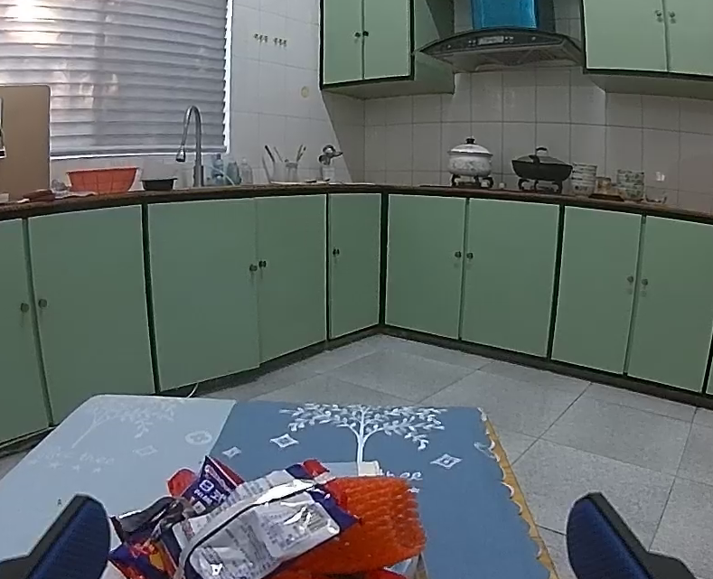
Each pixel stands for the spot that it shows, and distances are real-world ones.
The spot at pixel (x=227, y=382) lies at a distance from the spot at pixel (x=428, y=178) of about 1.8 m.
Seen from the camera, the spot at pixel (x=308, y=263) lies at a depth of 2.5 m.
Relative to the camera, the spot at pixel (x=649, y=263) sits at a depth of 2.1 m.
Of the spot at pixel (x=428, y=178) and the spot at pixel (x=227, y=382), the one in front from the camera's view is the spot at pixel (x=227, y=382).
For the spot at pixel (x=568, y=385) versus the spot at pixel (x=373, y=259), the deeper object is the spot at pixel (x=373, y=259).
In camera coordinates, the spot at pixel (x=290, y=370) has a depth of 2.4 m.
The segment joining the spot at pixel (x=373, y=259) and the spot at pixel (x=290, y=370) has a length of 0.8 m.
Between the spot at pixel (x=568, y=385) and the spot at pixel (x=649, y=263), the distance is 0.6 m.
